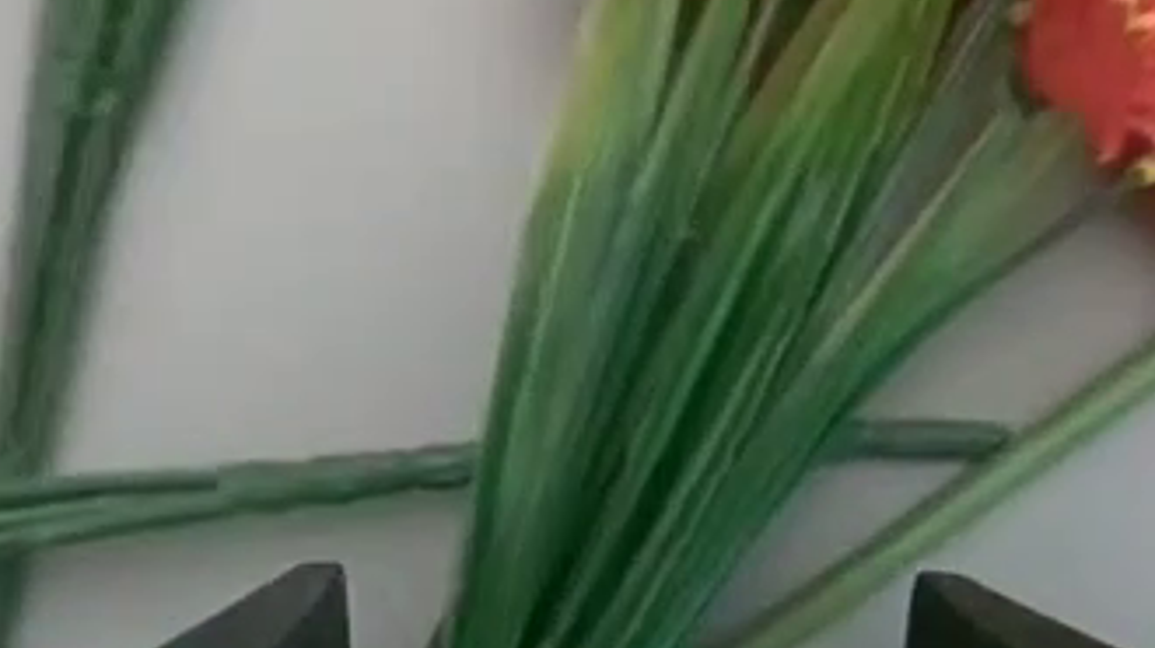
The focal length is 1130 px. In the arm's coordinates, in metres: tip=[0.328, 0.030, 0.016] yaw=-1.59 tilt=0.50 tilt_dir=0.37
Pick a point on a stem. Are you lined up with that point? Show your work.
Stem: at (824, 600)
Going straight down, the gripper lands at: (650, 598)
Error right in the image ≈ 0.018 m
Error up in the image ≈ -0.002 m
Image right, in the arm's axes = (cos(yaw), sin(yaw)) = (cos(-1.59), sin(-1.59)) = (-0.019, -1.000)
Image up, in the arm's axes = (-sin(yaw), cos(yaw)) = (1.000, -0.019)
Move = error right × image right + error up × image up = 0.018 × (-0.019, -1.000) + (-0.002) × (1.000, -0.019) = (-0.002, -0.018) m
Target = tip + move = (0.328, 0.030) + (-0.002, -0.018) = (0.326, 0.012) m
Length of the move = √((-0.002)² + (-0.018)²) = 0.018 m
Lined up (within 0.02 m)? 0.018 < 0.02, so yes
